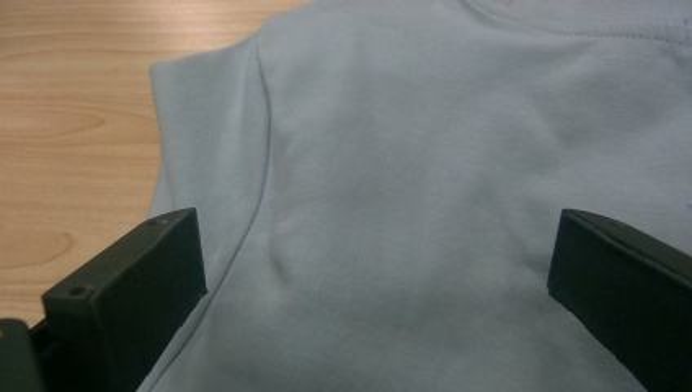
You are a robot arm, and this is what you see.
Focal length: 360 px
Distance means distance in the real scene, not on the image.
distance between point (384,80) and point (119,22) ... 192 mm
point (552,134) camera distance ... 116 mm
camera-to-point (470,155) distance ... 113 mm
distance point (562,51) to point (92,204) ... 199 mm
